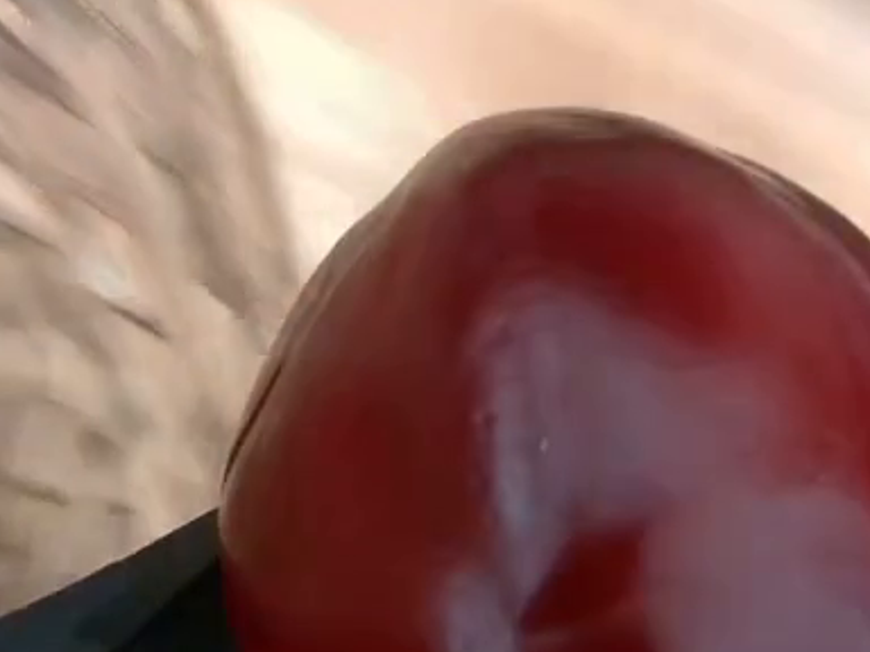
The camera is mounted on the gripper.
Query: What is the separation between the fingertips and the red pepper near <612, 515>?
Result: Distance is 5.4 centimeters.
